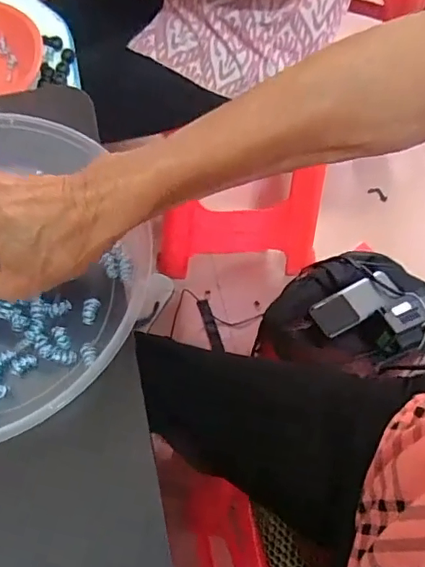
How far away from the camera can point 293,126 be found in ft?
0.958

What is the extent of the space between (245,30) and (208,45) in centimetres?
5.1

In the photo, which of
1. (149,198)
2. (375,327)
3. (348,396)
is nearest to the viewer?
(149,198)

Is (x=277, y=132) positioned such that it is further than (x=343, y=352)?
No

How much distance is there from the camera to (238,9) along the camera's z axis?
73.4 centimetres

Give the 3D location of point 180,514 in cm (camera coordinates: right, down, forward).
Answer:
(-6.4, 44.0, 90.7)

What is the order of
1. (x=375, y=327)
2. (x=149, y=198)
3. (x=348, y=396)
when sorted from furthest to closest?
(x=375, y=327), (x=348, y=396), (x=149, y=198)

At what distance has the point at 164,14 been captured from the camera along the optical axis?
2.481 feet

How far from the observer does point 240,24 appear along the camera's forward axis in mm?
711

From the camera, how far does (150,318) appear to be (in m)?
1.157

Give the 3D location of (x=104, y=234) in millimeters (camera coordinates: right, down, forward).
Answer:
(-60, -25, 275)

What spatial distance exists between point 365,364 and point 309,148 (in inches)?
19.56

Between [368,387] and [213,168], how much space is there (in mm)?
327

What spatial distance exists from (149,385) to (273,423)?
5.36 inches

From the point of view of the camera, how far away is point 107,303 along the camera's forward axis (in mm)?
327

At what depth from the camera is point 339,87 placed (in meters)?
0.287

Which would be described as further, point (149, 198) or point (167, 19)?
point (167, 19)

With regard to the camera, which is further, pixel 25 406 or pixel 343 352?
pixel 343 352

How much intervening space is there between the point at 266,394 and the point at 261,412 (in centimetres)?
2.0

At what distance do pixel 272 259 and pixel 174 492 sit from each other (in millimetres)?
588

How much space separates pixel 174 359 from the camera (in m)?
0.563

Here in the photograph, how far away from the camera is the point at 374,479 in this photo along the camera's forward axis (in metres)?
0.398

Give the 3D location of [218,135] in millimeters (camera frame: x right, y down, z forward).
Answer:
(1, -77, 286)
